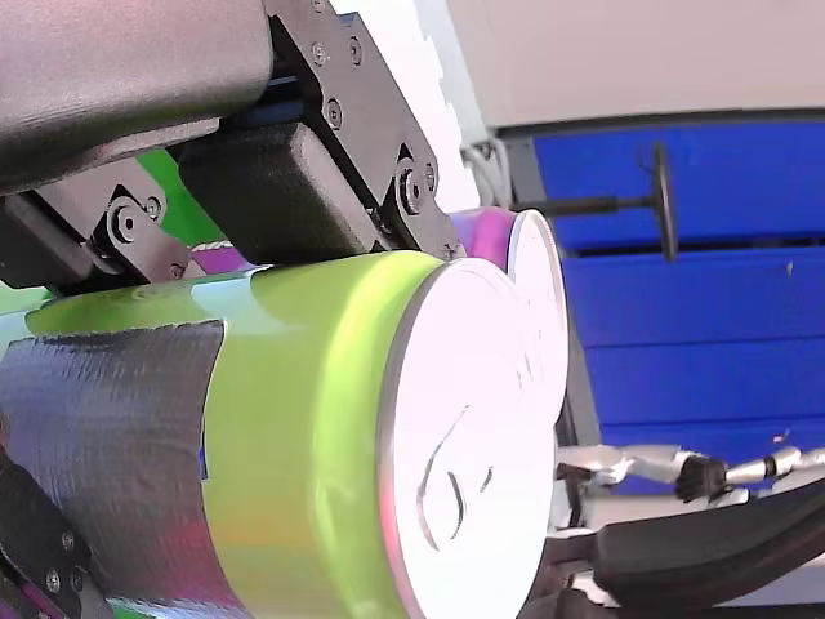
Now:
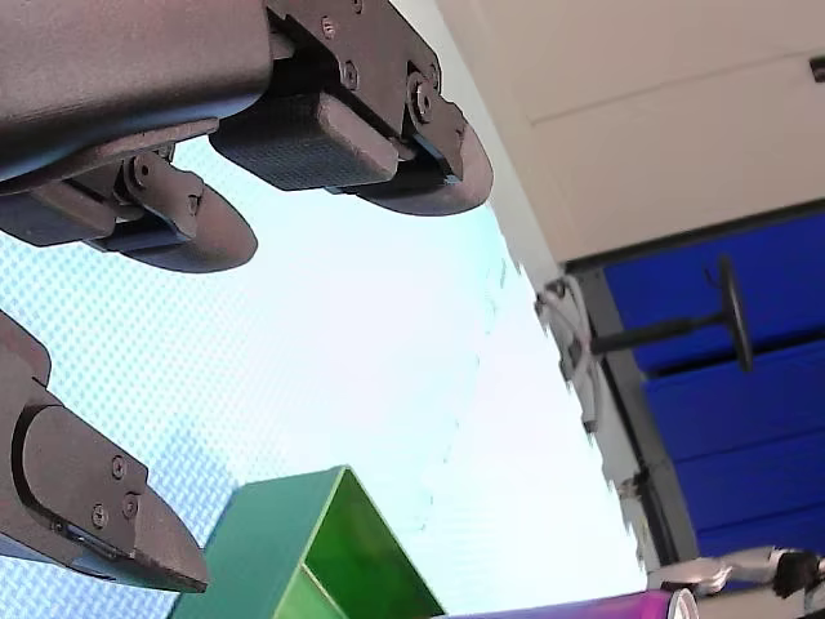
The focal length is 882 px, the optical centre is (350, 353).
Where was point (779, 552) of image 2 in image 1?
[684, 454]
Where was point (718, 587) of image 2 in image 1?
[617, 478]
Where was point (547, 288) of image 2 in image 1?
[473, 146]
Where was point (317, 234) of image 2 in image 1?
out of view
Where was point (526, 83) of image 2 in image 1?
out of view
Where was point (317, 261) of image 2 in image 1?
out of view
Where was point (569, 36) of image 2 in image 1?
out of view
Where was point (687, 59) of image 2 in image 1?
out of view
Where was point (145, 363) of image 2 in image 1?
out of view
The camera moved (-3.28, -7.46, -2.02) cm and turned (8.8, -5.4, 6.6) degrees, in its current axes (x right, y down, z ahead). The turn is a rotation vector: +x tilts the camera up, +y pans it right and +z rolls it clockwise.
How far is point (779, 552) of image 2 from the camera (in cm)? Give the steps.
Match in image 1: (684, 454)
Lens distortion: too large to triangulate
Depth by eye ≈ 212.3 cm
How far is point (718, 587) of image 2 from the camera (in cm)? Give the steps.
Match in image 1: (617, 478)
Lens distortion: too large to triangulate
Depth by eye ≈ 215.2 cm
